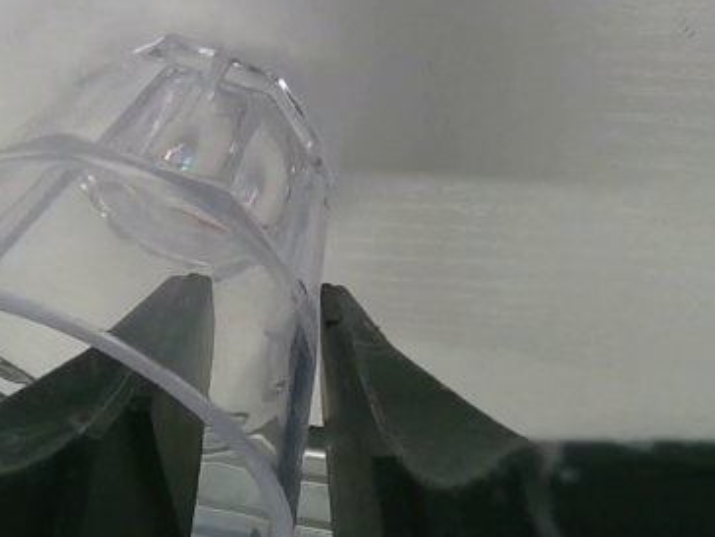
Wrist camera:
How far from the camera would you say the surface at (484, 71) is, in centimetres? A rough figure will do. 15
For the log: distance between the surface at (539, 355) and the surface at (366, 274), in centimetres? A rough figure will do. 5
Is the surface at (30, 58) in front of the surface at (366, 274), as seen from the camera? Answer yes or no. yes
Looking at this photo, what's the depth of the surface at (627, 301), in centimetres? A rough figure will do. 19
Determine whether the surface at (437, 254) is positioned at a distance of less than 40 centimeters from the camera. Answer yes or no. yes
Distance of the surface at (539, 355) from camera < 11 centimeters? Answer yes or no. no
